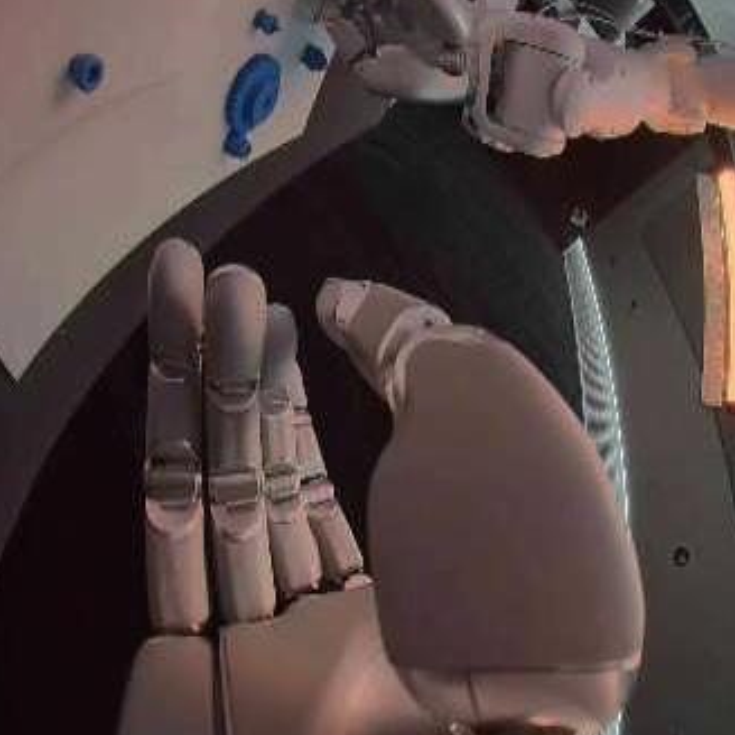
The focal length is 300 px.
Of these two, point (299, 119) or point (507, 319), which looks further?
point (507, 319)

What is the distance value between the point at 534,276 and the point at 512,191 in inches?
31.00

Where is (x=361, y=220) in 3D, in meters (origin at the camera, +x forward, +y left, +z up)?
(1.127, 0.022, 0.458)

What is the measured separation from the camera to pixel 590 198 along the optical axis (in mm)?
2082

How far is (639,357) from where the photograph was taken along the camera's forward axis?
48.16 inches

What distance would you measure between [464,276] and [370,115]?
2.863ft

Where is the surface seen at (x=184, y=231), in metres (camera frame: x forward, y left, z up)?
(0.268, 0.185, 0.116)

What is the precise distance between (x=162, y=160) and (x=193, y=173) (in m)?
0.049

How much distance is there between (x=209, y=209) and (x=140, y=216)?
11.4 centimetres

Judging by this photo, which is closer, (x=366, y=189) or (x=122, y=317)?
(x=122, y=317)

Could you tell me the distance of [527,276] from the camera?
175.5cm

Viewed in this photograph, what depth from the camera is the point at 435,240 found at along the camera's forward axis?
4.384 ft

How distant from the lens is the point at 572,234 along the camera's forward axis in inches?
88.52

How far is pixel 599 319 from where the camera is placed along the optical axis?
1.662m

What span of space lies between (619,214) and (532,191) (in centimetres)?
77.0

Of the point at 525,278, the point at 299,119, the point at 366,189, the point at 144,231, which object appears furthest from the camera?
the point at 525,278

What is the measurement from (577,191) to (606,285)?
2.823 ft

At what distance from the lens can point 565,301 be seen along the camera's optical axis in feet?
6.634

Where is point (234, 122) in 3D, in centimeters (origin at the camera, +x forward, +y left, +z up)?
(21.4, 11.1, 16.9)

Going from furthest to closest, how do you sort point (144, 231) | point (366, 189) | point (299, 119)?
1. point (366, 189)
2. point (299, 119)
3. point (144, 231)

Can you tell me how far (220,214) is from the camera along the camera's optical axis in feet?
1.052

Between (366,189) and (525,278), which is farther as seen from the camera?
(525,278)

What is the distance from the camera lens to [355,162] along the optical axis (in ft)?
4.079
